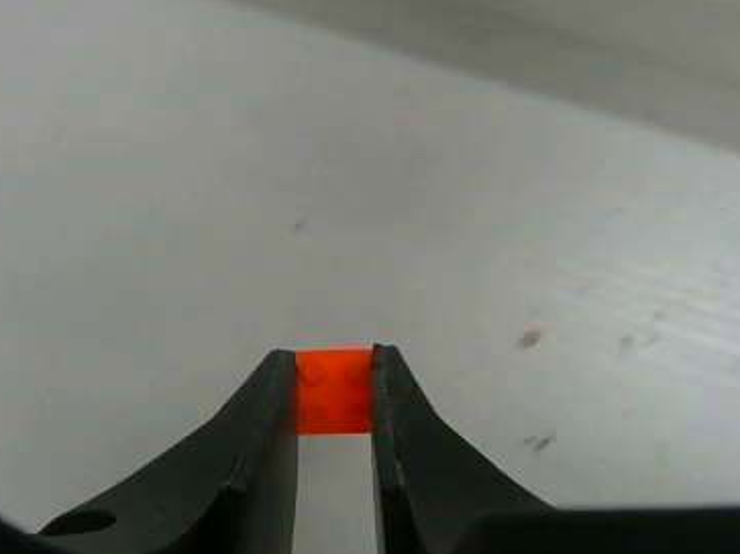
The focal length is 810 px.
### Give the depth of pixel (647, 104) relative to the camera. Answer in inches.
8.6 in

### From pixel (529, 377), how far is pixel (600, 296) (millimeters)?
28 mm

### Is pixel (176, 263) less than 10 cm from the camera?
no

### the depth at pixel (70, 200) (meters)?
0.237 m

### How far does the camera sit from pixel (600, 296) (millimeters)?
212 mm

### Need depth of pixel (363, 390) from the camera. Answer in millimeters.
140 mm

